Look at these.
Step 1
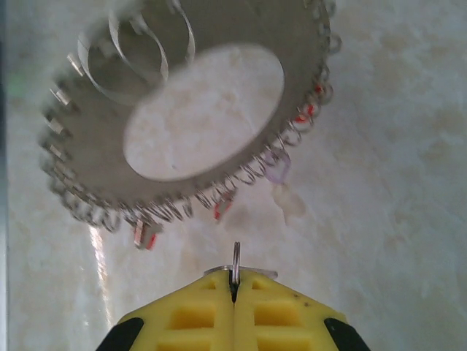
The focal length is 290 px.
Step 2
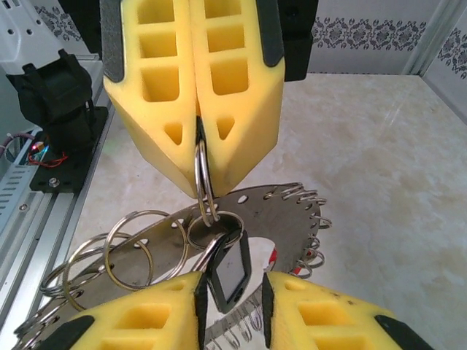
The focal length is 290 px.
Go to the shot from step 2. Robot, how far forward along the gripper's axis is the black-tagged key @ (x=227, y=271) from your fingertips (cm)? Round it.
Estimated 3 centimetres.
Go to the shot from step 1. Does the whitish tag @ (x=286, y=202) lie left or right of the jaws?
Right, no doubt.
